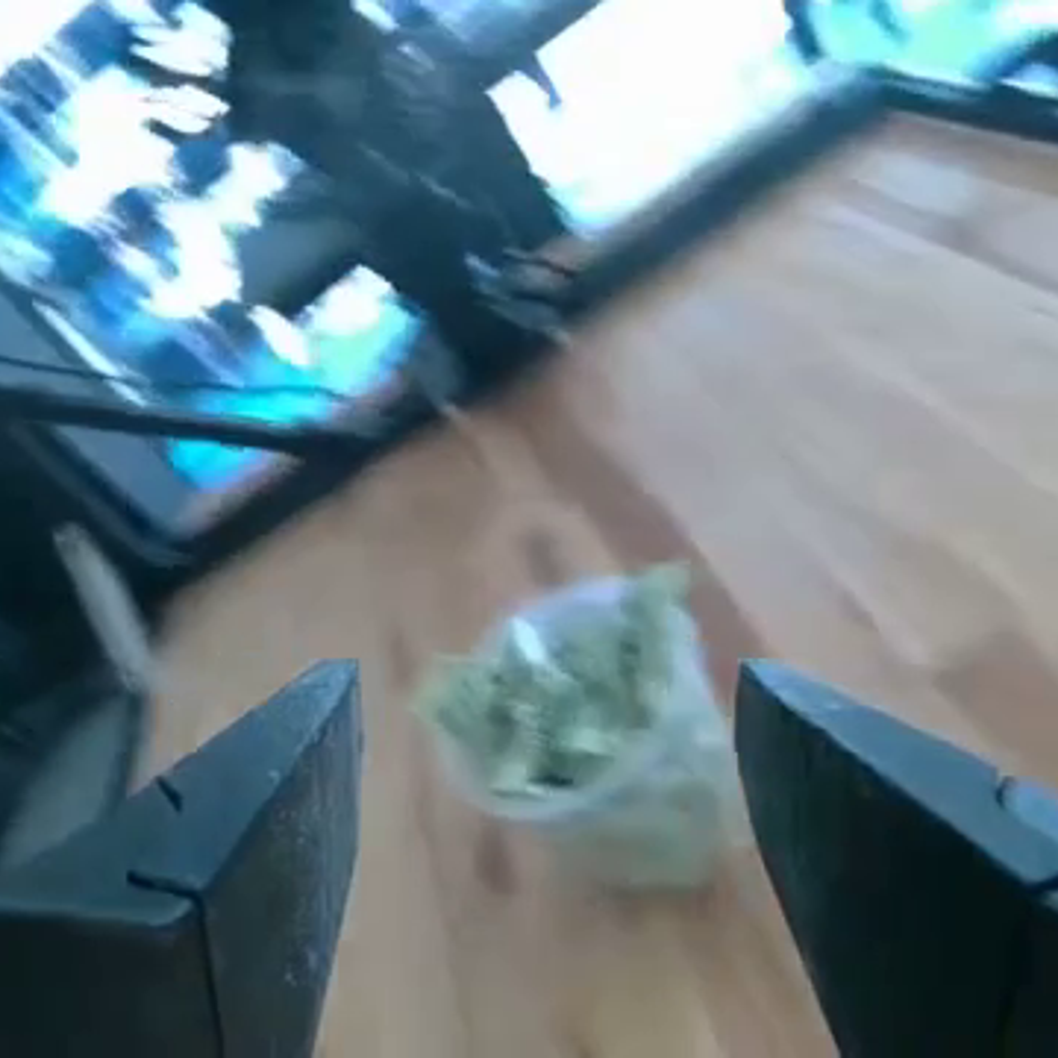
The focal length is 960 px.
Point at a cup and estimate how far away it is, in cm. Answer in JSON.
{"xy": [580, 724], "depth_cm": 34.2}
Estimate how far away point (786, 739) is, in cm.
9.2
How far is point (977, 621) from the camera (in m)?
0.375
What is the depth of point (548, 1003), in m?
0.360
